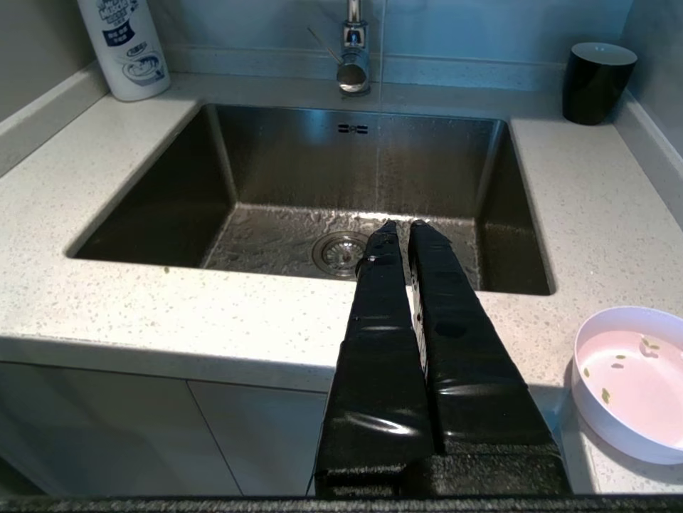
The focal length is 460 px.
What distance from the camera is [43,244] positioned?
50.2 centimetres

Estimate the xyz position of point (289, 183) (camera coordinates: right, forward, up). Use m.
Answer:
(-0.094, 0.853, 0.132)

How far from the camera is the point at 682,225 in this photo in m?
0.490

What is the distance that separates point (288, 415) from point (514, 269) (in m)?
0.328

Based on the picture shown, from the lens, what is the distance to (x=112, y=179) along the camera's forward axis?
59.2cm

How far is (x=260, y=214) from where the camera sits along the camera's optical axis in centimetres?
87.6

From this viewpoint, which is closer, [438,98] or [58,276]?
[58,276]

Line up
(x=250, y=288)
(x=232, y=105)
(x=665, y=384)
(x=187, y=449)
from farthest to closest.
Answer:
(x=232, y=105), (x=187, y=449), (x=250, y=288), (x=665, y=384)

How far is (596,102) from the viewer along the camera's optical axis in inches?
25.39

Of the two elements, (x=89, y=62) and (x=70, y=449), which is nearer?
(x=70, y=449)

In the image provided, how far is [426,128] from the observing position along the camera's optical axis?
74.7 cm

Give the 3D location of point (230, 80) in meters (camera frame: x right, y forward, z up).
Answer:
(-0.192, 0.818, 0.305)

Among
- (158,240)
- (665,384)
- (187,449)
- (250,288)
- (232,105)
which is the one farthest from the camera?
(232,105)

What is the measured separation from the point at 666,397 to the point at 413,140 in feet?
1.780

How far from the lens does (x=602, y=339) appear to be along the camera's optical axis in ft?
1.184

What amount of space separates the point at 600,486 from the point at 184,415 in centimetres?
39.4

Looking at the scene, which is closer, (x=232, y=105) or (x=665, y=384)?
(x=665, y=384)

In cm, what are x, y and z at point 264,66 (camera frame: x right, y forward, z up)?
(-13.4, 82.1, 33.1)

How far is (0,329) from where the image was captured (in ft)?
1.376

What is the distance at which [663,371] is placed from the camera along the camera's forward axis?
34.2 centimetres

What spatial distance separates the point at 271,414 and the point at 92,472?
1.238 ft

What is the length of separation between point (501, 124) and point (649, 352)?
1.509 ft

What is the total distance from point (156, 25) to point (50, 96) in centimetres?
23.6
